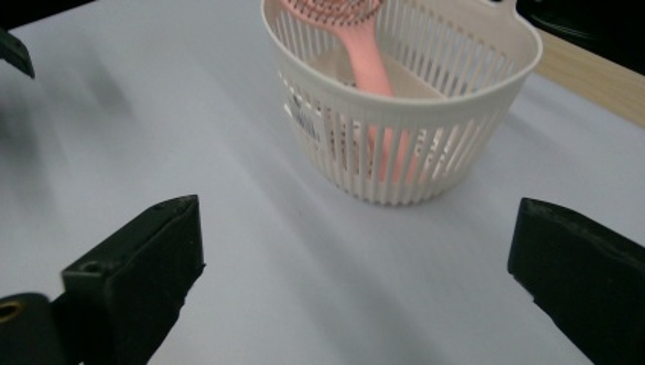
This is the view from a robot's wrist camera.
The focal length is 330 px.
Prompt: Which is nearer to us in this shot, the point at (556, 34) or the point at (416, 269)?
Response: the point at (416, 269)

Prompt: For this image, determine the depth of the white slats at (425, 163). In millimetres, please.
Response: 188 mm

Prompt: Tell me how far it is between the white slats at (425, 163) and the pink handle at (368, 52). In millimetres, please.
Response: 77 mm

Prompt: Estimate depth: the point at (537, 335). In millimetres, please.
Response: 178 mm

